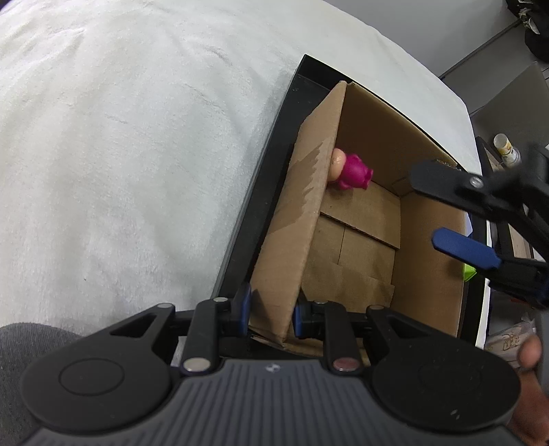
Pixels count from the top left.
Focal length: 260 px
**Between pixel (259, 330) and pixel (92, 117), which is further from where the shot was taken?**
pixel (92, 117)

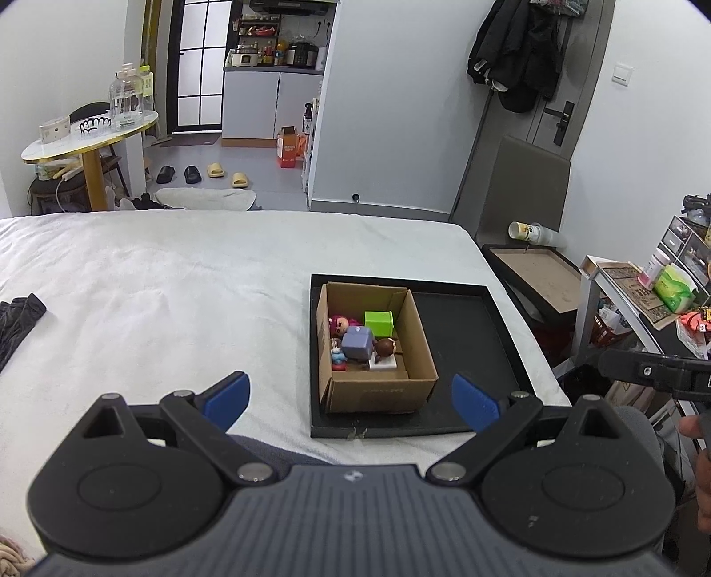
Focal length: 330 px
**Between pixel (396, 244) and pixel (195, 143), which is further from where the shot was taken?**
pixel (195, 143)

